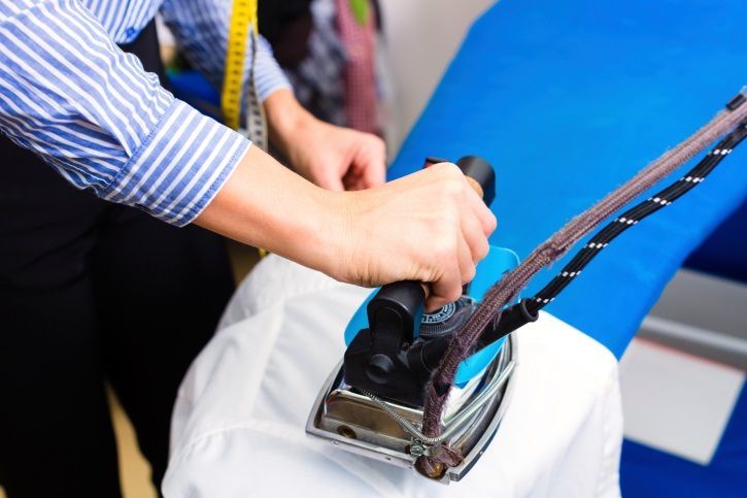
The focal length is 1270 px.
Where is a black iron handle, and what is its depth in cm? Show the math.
Pixel: (413, 294)
Edge pixels: (378, 339), (485, 162)
Apparent size = √((485 - 378)² + (339 - 162)²) = 207 px
Actual size ≈ 13.1 cm
Distance = focal length × actual size / apparent size = 1270 × 13.1 / 207 = 80.4 cm
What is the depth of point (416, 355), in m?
0.825
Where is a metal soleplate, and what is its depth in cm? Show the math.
Pixel: (388, 436)
Edge pixels: (306, 426), (502, 418)
Apparent size = √((502 - 306)² + (426 - 418)²) = 196 px
Actual size ≈ 13.2 cm
Distance = focal length × actual size / apparent size = 1270 × 13.2 / 196 = 85.5 cm
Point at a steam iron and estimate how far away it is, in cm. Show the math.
Pixel: (408, 364)
Edge pixels: (374, 457), (491, 169)
Apparent size = √((491 - 374)² + (457 - 169)²) = 311 px
Actual size ≈ 20.7 cm
Distance = focal length × actual size / apparent size = 1270 × 20.7 / 311 = 84.5 cm
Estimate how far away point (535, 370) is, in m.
0.924
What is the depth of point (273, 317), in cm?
100.0
